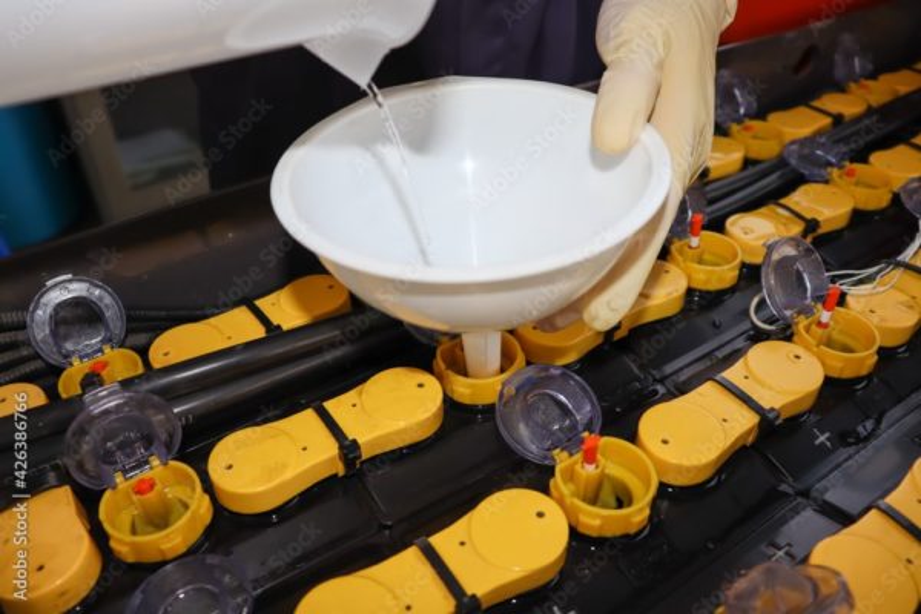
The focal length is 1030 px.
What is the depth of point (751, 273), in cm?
53.8
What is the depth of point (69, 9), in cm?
29.5
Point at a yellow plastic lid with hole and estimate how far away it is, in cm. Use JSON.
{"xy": [247, 324], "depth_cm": 48.0}
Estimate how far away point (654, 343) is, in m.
0.49
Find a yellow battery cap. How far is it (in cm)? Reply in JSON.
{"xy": [324, 441], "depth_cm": 42.0}
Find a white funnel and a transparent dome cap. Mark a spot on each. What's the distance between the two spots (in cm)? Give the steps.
White funnel: pixel (468, 201), depth: about 42.6 cm
Transparent dome cap: pixel (118, 436), depth: about 40.9 cm
Offset across the image: about 16.9 cm
Depth offset = 42.6 - 40.9 = 1.7 cm
Straight-line distance = sqrt(offset across the image^2 + depth offset^2) = sqrt(16.9^2 + 1.7^2) = 17.0 cm
